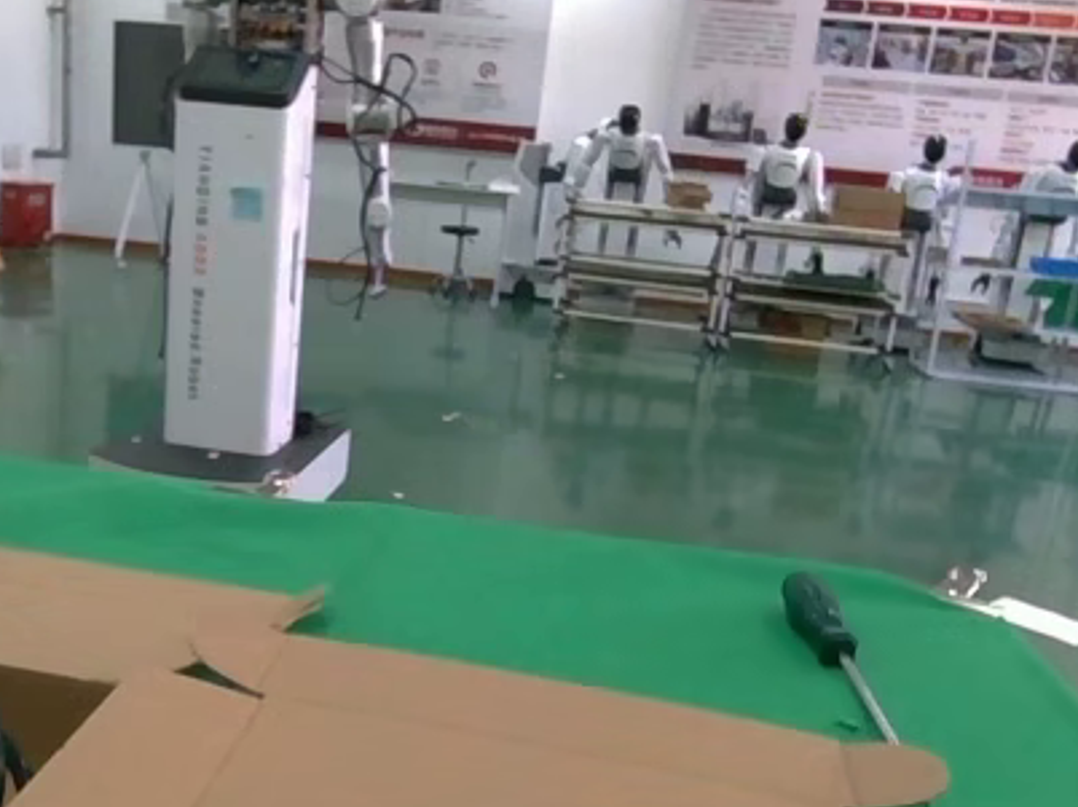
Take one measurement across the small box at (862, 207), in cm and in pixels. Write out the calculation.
True size ≈ 37.0 cm
Edge pixels: (836, 204), (903, 212)
Apparent size = sqrt((903 - 836)^2 + (212 - 204)^2) = 67 px
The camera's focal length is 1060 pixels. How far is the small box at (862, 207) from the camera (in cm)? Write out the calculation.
Depth = focal length * true size / apparent size = 1060 * 37.0 / 67 = 585.4 cm
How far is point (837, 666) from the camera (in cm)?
61.8
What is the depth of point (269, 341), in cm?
254.1
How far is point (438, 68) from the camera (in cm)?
648.6
